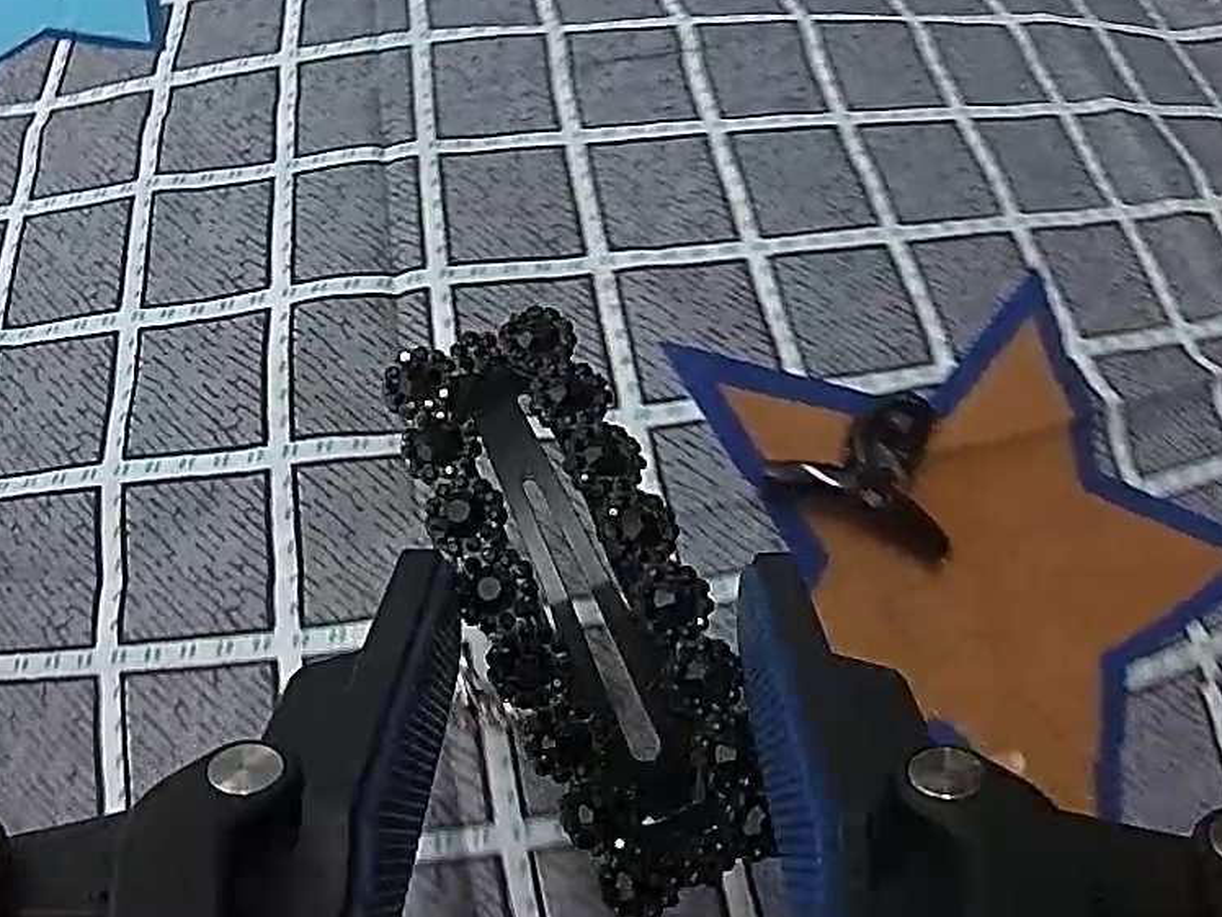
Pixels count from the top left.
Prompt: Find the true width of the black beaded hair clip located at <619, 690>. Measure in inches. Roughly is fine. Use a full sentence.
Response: The physical width of the black beaded hair clip located at <619, 690> comes out to 1 inch.

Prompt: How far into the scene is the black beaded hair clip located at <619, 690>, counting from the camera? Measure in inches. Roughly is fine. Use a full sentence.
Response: The depth of the black beaded hair clip located at <619, 690> is 5 inches.

